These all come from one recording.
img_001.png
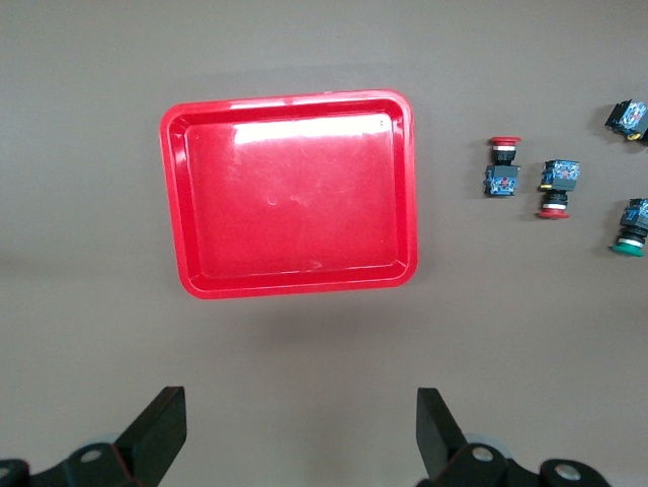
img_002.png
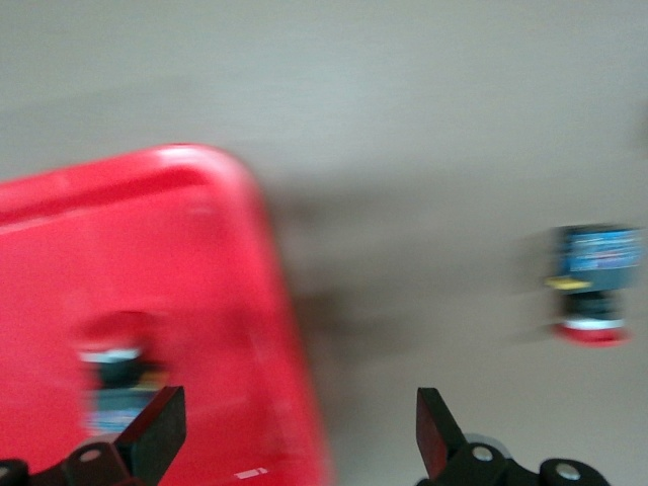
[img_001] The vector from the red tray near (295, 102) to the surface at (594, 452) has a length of 737 millimetres.
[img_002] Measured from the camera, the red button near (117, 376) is 240 millimetres away.
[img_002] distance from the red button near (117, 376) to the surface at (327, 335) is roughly 136 millimetres
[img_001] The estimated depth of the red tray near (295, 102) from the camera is 507 millimetres.
